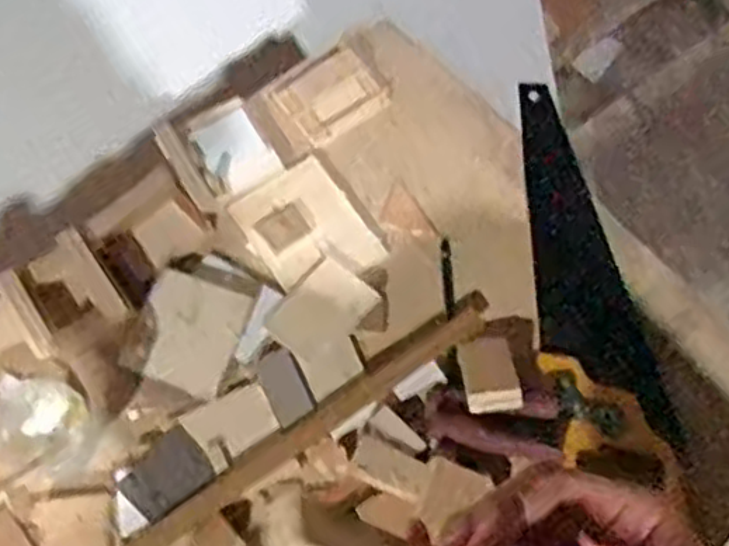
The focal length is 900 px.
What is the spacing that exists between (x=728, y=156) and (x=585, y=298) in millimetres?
1072

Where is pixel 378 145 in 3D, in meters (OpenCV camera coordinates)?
(0.013, -0.114, 0.803)

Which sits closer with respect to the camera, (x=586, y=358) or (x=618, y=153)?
(x=586, y=358)

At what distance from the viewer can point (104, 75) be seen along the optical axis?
1.19 meters

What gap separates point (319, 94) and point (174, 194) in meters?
0.16

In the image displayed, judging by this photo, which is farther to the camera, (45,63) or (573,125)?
(573,125)

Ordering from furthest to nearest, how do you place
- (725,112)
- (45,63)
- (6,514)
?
(725,112) > (45,63) > (6,514)

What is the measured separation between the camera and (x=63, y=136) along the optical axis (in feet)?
3.85

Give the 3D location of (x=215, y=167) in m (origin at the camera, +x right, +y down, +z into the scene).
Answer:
(-0.129, -0.091, 0.772)

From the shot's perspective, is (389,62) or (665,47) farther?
(665,47)

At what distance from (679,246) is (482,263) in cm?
107.7

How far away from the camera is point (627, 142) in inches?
68.01

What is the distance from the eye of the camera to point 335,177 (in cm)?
77.9

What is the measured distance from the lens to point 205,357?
0.70 meters

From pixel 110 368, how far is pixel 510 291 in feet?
1.08

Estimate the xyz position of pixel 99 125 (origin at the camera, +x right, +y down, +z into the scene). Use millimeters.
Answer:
(-355, -197, 1192)

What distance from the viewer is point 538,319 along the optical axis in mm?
723

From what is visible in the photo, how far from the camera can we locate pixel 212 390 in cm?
69.2

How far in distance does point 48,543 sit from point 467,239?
40.3 centimetres

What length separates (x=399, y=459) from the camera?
0.66 m

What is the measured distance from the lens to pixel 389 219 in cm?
77.2

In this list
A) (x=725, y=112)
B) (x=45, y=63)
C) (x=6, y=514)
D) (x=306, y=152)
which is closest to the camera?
(x=6, y=514)

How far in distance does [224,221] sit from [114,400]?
0.561 feet
